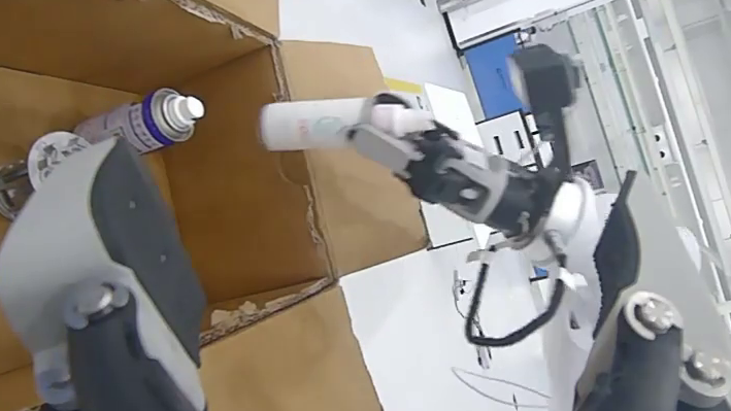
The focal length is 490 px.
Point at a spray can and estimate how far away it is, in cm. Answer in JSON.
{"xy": [160, 120], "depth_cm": 37.3}
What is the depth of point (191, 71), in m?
0.469
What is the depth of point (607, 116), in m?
7.026
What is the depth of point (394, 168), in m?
0.356
